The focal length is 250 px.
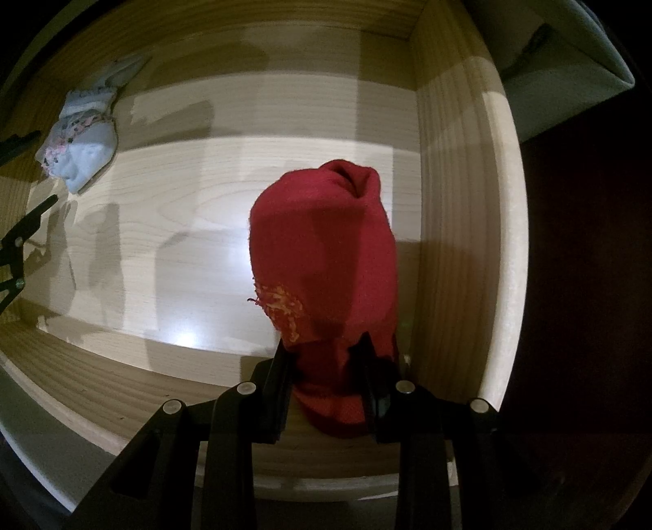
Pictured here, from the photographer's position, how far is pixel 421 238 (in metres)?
0.151

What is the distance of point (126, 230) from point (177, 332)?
0.087 m

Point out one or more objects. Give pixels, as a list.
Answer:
- red underwear (326, 244)

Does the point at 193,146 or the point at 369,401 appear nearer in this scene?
the point at 369,401

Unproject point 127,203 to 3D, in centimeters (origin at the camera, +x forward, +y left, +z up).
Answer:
(14.1, 14.8, 5.6)

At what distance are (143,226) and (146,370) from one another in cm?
11.0

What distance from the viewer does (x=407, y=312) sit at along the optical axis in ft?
0.512

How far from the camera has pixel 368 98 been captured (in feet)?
0.449

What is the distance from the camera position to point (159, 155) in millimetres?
138

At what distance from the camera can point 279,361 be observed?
0.093 m

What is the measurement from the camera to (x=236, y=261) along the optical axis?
0.143 metres

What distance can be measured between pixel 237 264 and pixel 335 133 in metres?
0.103

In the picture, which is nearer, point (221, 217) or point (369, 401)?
point (369, 401)

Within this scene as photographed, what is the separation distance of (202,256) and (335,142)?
0.110 m

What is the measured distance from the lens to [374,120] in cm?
13.9

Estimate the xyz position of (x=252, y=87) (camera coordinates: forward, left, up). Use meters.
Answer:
(0.134, 0.049, 0.135)

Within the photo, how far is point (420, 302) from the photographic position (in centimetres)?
14.9
